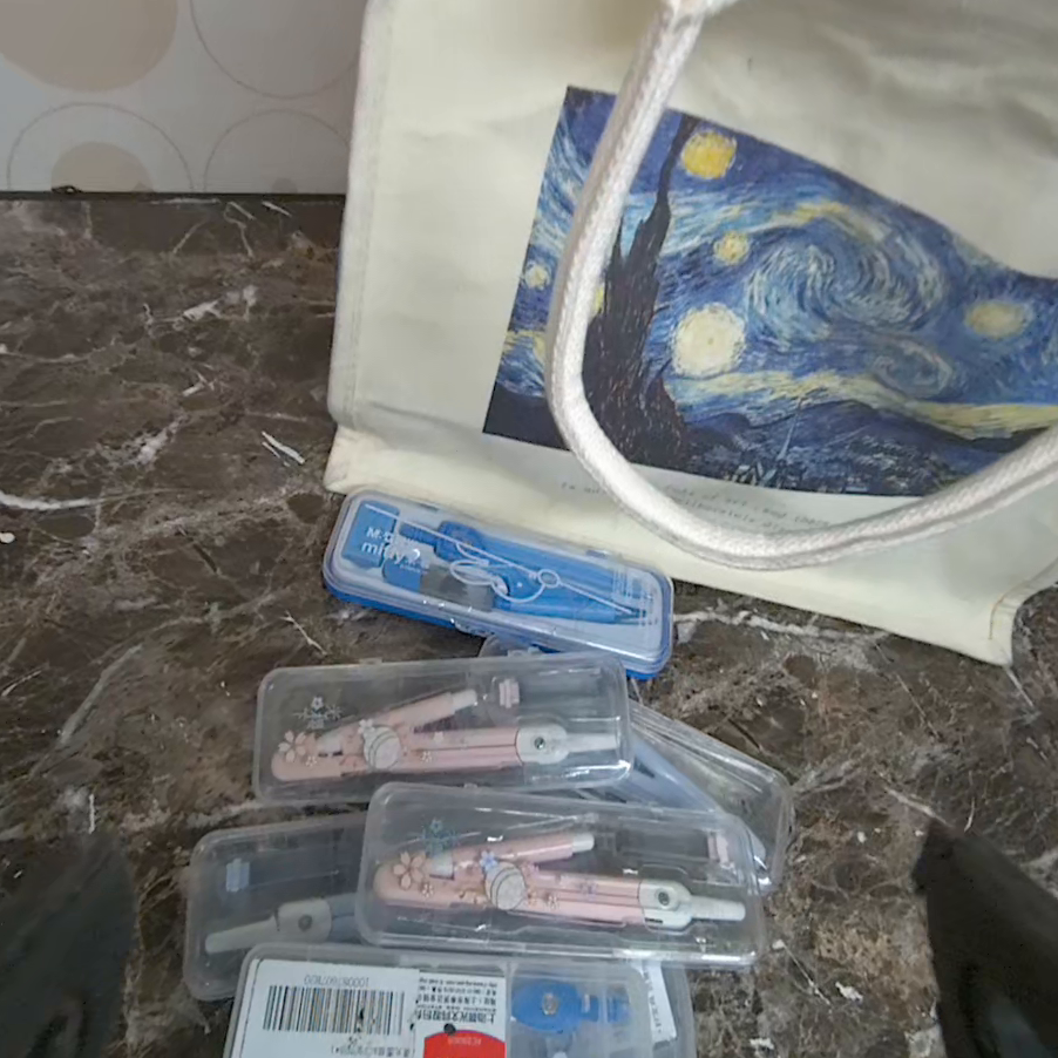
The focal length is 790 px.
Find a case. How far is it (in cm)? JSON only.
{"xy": [419, 562], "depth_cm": 34.7}
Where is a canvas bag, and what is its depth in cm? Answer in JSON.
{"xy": [974, 156], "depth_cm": 22.2}
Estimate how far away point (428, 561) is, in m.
0.35
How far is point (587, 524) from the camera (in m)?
0.38
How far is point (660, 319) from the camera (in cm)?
29.6
